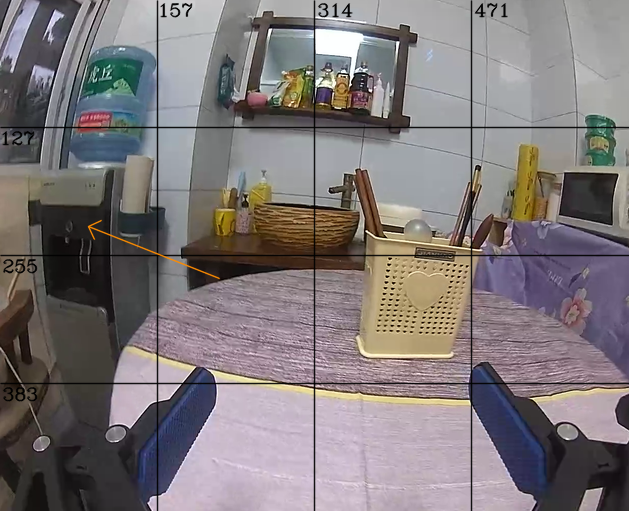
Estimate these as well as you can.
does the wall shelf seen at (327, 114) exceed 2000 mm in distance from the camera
no
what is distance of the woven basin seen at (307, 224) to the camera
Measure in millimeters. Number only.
985
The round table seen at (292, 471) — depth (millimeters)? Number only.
196
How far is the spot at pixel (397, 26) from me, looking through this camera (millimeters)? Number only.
1218
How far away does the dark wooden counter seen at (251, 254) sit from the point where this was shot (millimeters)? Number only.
970
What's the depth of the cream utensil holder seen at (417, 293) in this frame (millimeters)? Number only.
364
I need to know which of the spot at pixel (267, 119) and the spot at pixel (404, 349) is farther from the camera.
spot at pixel (267, 119)
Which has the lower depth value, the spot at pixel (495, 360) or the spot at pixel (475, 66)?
spot at pixel (495, 360)
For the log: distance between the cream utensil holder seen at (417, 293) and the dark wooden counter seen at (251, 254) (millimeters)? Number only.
688
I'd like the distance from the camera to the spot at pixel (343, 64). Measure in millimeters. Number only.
1283
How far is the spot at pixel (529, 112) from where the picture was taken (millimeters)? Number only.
1263
